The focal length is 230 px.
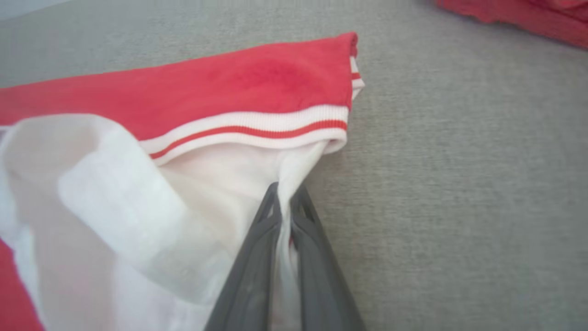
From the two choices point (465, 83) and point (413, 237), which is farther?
point (465, 83)

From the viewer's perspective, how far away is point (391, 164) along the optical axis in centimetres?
10.9

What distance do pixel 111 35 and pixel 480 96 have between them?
10.65 inches

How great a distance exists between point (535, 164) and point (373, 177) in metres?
0.078

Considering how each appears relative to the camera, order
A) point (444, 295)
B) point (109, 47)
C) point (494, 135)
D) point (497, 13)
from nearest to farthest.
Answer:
point (444, 295), point (494, 135), point (497, 13), point (109, 47)

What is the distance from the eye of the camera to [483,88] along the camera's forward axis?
12.5cm

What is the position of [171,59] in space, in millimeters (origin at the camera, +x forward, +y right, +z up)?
(156, -86, 86)

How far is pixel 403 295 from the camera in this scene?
0.085 meters

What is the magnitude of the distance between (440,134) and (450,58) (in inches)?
2.42

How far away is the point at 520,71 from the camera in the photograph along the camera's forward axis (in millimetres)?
129

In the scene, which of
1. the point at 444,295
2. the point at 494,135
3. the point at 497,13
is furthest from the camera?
the point at 497,13

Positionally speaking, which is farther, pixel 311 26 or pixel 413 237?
pixel 311 26

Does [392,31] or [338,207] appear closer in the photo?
[338,207]

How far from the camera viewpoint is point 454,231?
3.70 inches

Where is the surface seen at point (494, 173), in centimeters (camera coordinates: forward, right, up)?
(10.4, 9.3, 0.5)

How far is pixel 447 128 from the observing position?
115 mm

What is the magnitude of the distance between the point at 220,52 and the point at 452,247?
17.7cm

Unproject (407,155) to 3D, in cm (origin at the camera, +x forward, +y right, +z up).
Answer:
(11.0, 5.5, 1.4)

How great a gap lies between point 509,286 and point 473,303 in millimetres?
17

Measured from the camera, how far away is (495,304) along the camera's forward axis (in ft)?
0.269

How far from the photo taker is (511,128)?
0.113 m

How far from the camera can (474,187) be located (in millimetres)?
101

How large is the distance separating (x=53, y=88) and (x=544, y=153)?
29.9 centimetres
